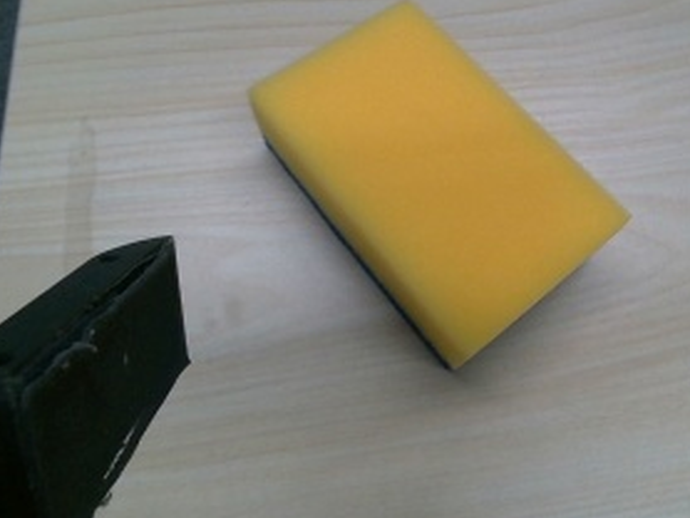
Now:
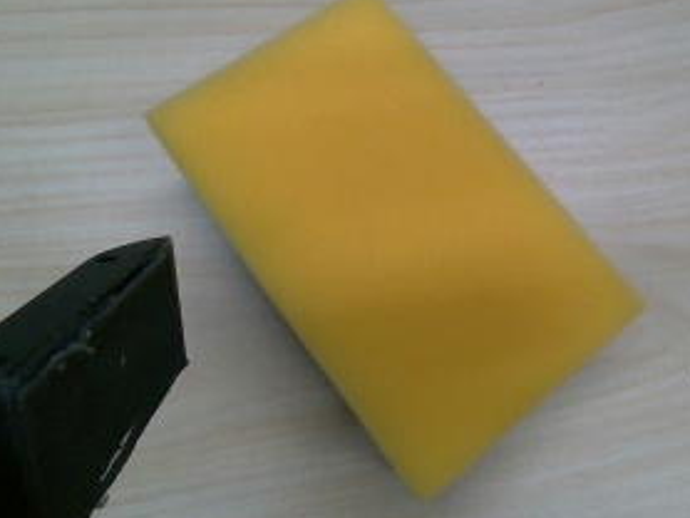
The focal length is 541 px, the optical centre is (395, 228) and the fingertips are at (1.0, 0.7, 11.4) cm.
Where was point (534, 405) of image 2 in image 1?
[549, 286]
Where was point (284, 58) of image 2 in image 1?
[348, 48]
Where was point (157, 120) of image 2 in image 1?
[255, 91]
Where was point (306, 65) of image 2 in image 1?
[365, 53]
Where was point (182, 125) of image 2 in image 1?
[273, 95]
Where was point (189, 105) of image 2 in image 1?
[279, 81]
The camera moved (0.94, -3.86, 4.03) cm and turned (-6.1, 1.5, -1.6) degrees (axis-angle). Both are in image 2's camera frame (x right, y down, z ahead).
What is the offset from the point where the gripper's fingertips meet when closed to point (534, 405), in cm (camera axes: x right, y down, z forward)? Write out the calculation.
In image 1: (549, 286)
Lens distortion: small
Without the rotation = (549, 286) rotated by (6.1, -1.5, 1.6) degrees = (532, 232)
Shift in y = 232 - 405 = -173 px
Pixels from centre = 232 - 228 = 4 px
Depth = (focal length * move down - pixels from centre * move ahead) / shift = (541 * (-3.86) - 4 * 4.03) / (-173) = (-2088.26 - 16.12) / (-173) = -2104.38 / (-173) = 12.2 cm
Right of the camera = (x - centre x) * depth / focal length = (534 - 395) * 12.2 / 541 = 3.1 cm
Down from the camera = (y - centre y) * depth / focal length = (405 - 228) * 12.2 / 541 = 4.0 cm
From the fingertips = (right, down, depth) - fingertips = (3.1, 4.0, 12.2) - (1.0, 0.7, 11.4) = (2.1, 3.3, 0.8) cm
Is that point where the fingertips would close? no
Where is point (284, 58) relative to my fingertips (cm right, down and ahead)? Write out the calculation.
In image 1: (348, 48)
Lens distortion: small
Without the rotation = (348, 48) rotated by (6.1, -1.5, 1.6) degrees = (337, -21)
Shift in y = -21 - 58 = -79 px
Pixels from centre = -21 - 228 = -249 px
Depth = (focal length * move down - pixels from centre * move ahead) / shift = (541 * (-3.86) - (-249) * 4.03) / (-79) = (-2088.26 - (-1003.47)) / (-79) = -1084.79 / (-79) = 13.7 cm
Right of the camera = (x - centre x) * depth / focal length = (284 - 395) * 13.7 / 541 = -2.8 cm
Down from the camera = (y - centre y) * depth / focal length = (58 - 228) * 13.7 / 541 = -4.3 cm
From the fingertips = (right, down, depth) - fingertips = (-2.8, -4.3, 13.7) - (1.0, 0.7, 11.4) = (-3.8, -5.0, 2.3) cm
Is that point where the fingertips would close? no
